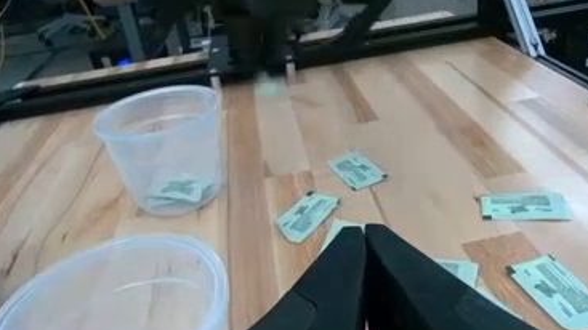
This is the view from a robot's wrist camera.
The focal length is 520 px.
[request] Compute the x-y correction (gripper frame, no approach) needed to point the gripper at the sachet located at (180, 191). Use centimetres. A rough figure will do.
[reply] Left: 13cm, then down: 12cm
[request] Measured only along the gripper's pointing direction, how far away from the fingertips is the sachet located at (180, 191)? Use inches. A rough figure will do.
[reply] 12in
